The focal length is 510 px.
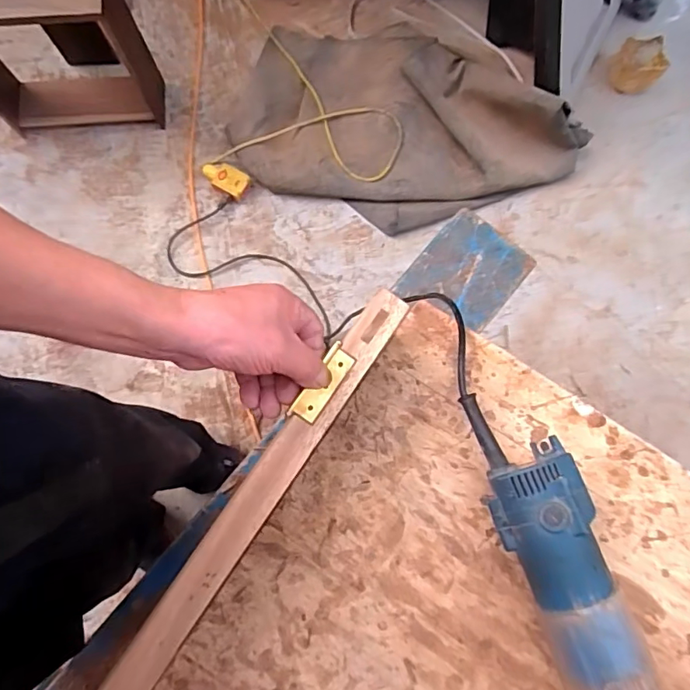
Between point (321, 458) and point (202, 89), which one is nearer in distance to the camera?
point (321, 458)

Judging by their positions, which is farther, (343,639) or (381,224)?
(381,224)

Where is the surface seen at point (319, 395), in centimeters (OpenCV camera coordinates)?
(-1.9, 3.9, 39.7)

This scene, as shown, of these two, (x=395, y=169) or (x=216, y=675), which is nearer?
(x=216, y=675)

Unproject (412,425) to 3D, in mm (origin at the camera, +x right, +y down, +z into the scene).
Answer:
(65, 78, 496)

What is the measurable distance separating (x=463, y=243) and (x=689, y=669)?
55.6 cm

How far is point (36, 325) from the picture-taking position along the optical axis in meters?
0.320

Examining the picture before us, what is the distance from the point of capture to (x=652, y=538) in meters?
0.472

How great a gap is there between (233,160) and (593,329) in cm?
98.9

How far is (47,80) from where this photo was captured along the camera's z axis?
4.442 ft

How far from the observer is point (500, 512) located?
0.438 m

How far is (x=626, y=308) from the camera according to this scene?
126.7 cm

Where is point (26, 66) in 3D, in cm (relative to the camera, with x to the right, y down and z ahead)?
(-83.1, -72.8, 134.3)

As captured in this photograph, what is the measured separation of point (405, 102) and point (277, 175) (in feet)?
1.296

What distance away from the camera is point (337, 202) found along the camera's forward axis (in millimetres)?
1320

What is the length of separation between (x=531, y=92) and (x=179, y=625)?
128.8cm

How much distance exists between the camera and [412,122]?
1.341 meters

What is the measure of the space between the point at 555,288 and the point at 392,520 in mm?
982

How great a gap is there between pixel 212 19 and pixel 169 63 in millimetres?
177

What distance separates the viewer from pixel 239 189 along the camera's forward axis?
50.78 inches

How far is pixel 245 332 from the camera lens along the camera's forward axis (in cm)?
34.2
